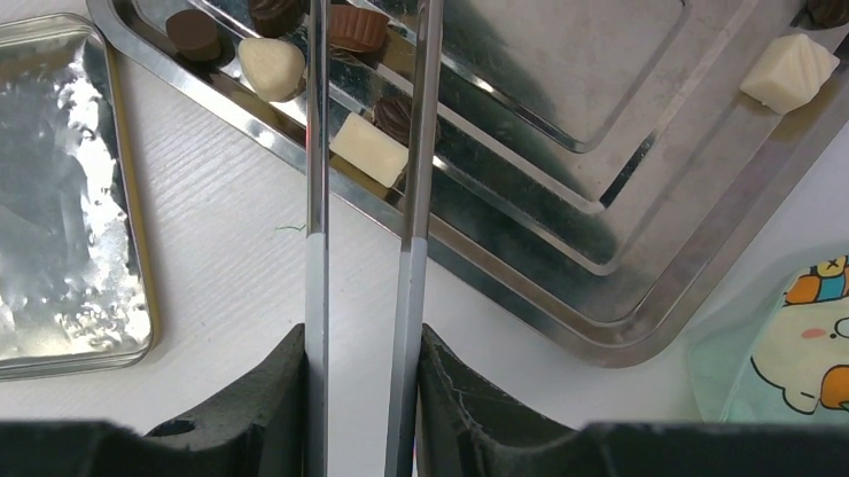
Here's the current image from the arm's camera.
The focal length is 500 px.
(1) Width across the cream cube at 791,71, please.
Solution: roughly 2.9 centimeters
